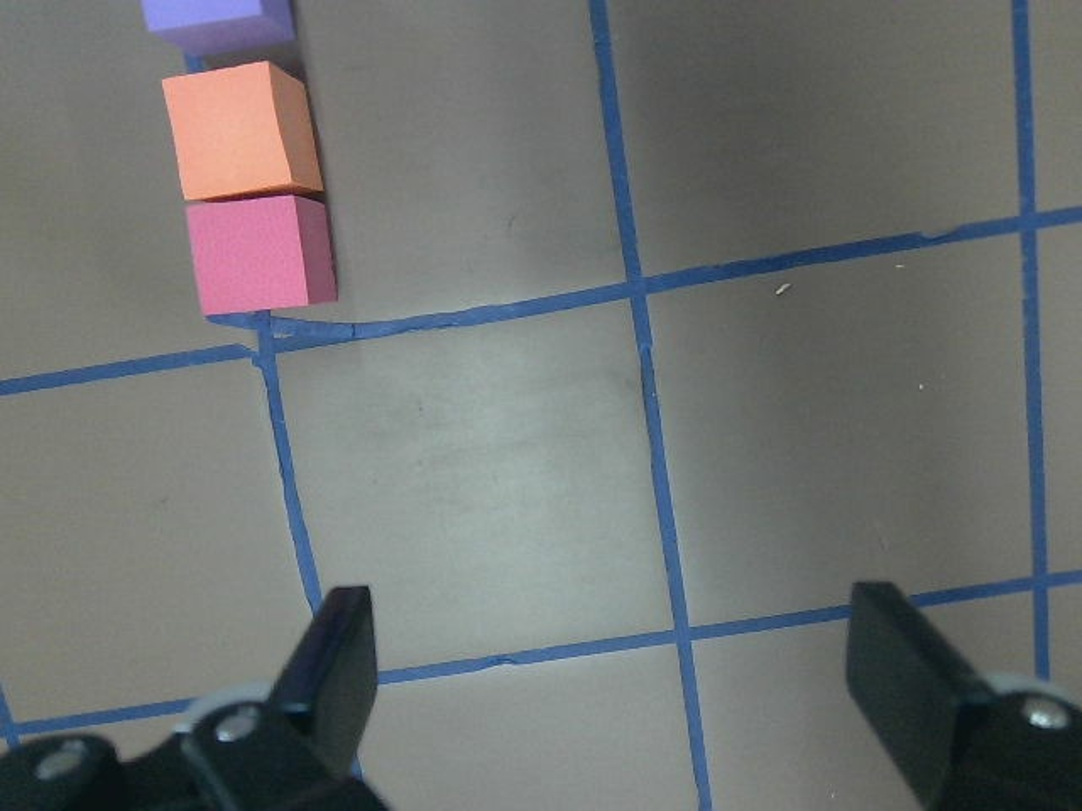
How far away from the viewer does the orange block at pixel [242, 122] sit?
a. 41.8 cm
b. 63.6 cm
a

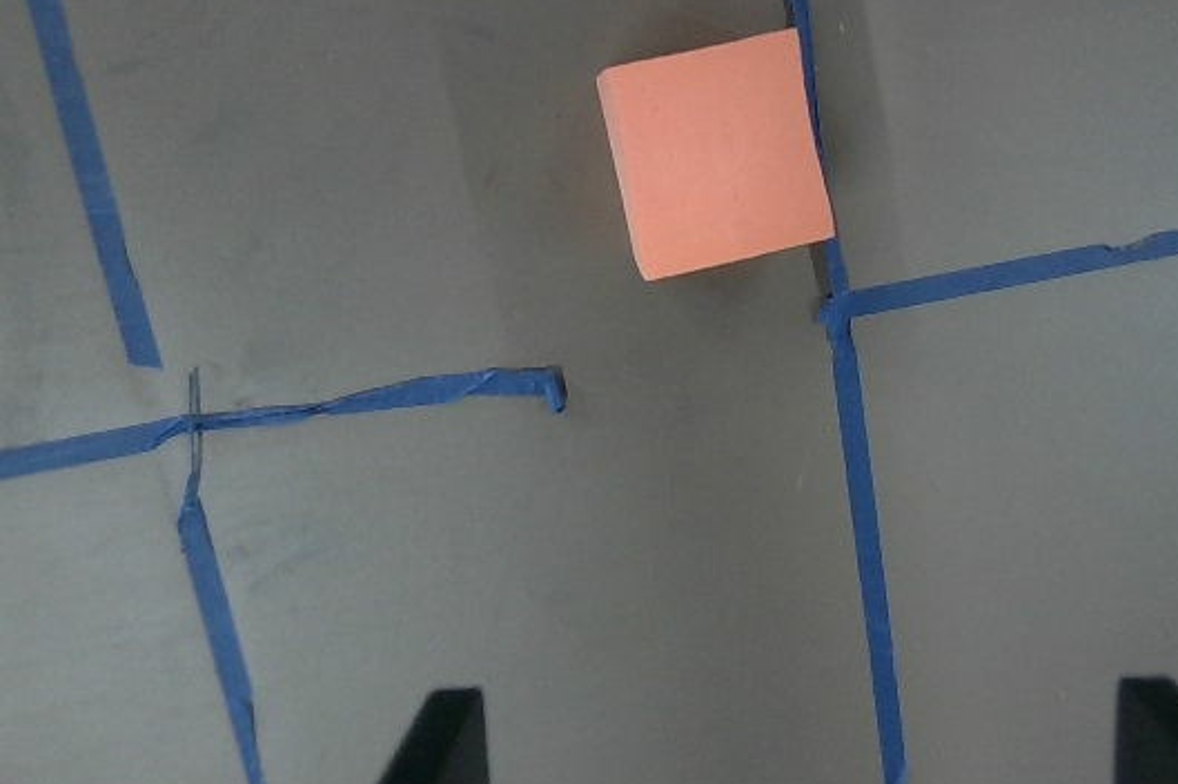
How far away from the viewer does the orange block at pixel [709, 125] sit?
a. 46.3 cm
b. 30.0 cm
b

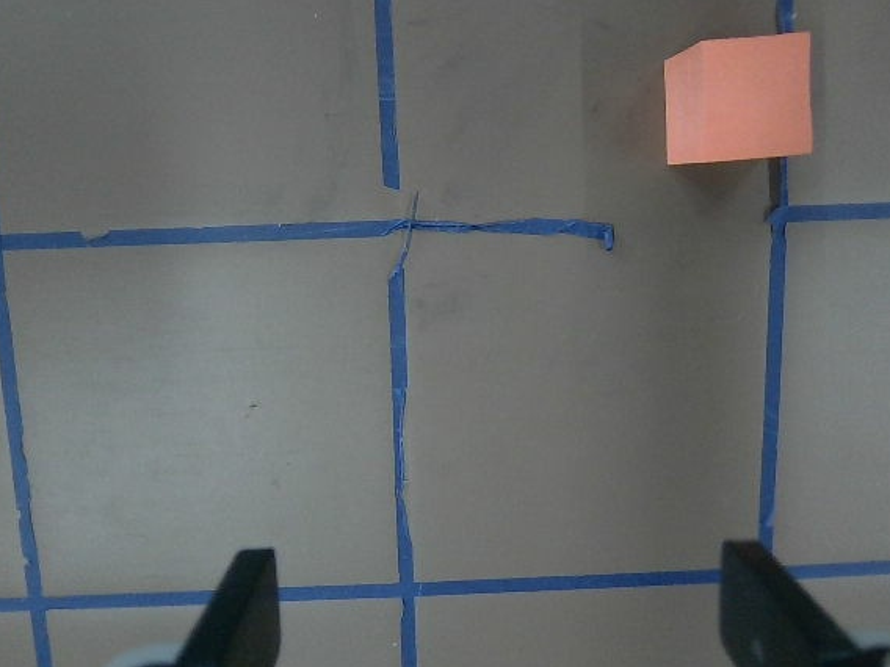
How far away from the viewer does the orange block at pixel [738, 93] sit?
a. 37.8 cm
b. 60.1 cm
a

